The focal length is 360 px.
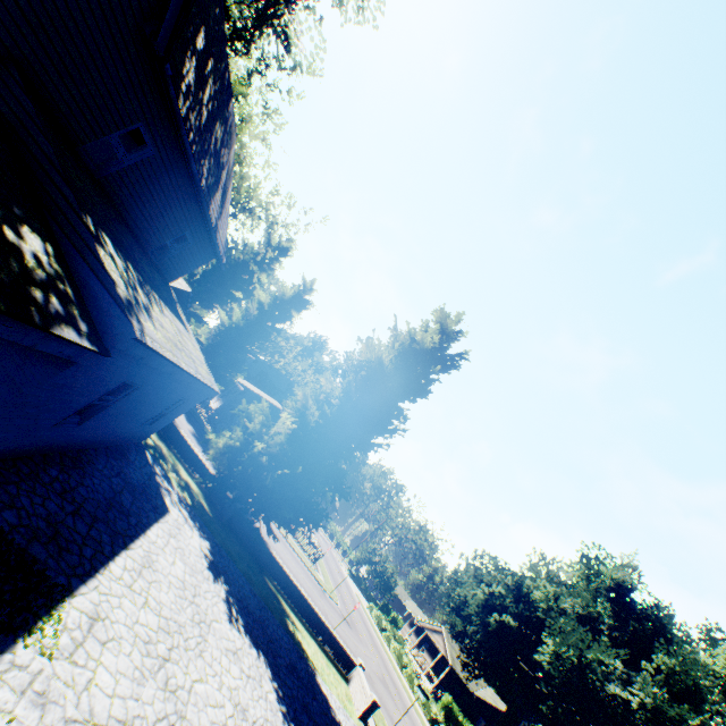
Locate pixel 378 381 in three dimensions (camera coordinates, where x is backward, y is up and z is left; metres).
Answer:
(-18.92, -0.98, -0.80)

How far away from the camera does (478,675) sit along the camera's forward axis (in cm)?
3591

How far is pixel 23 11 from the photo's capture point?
5.72 meters

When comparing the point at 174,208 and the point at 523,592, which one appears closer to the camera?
the point at 174,208

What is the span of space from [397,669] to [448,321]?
1414 inches

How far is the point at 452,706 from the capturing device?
4056cm

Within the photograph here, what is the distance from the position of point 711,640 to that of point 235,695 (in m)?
39.1

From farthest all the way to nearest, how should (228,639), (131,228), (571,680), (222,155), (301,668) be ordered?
1. (571,680)
2. (222,155)
3. (301,668)
4. (131,228)
5. (228,639)

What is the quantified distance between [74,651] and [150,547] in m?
4.28

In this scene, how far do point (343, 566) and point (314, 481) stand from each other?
53668 millimetres

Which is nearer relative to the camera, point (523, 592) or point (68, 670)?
point (68, 670)

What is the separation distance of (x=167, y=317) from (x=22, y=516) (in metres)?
5.53

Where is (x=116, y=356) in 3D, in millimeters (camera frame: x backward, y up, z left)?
(-6270, 108, 4261)

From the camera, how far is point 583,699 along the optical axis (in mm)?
26625

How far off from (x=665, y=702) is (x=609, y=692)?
3.32 metres

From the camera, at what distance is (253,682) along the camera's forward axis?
382 inches

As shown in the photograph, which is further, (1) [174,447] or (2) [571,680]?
(2) [571,680]

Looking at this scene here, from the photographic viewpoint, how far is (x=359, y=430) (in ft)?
55.1

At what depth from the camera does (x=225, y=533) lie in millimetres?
16156

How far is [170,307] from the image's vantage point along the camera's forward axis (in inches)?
471

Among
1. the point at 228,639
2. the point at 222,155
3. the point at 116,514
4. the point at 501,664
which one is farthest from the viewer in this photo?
the point at 501,664

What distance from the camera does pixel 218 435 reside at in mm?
15969

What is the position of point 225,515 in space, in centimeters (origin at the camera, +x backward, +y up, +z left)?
(-1689, -710, 641)
